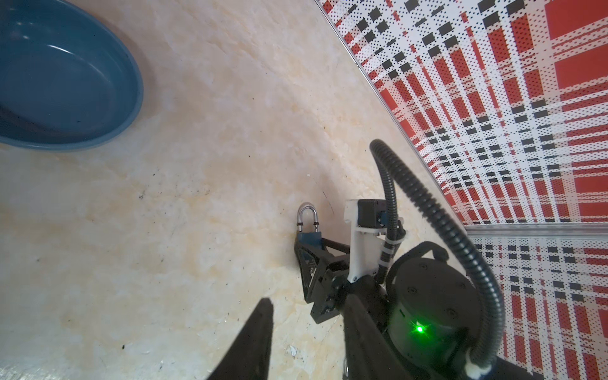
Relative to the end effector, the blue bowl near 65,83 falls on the left.
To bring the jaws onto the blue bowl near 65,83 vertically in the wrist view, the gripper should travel 81 mm up.
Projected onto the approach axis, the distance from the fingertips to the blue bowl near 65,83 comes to 149 mm.
